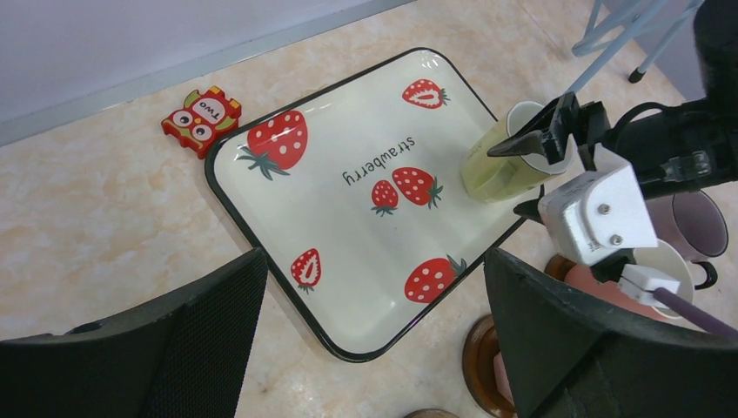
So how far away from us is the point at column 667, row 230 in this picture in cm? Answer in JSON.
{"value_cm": 44.1}
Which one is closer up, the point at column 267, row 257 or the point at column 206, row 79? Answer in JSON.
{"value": "point at column 267, row 257"}
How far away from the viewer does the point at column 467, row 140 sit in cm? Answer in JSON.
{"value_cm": 49.6}
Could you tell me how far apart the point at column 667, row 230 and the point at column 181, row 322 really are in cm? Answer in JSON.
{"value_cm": 52.9}
